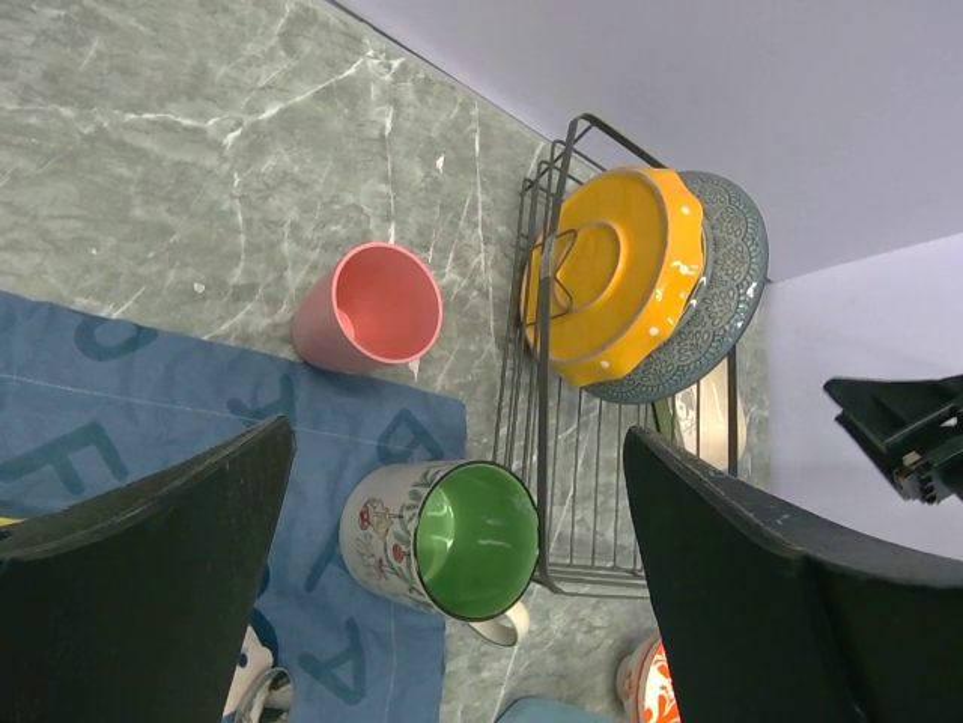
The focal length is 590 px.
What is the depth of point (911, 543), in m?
0.73
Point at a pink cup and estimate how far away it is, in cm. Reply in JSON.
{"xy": [369, 315], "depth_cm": 44.1}
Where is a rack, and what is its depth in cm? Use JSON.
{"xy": [560, 436], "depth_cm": 59.4}
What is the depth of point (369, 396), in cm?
46.6
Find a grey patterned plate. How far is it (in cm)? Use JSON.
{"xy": [719, 317], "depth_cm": 44.4}
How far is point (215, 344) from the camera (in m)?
0.40
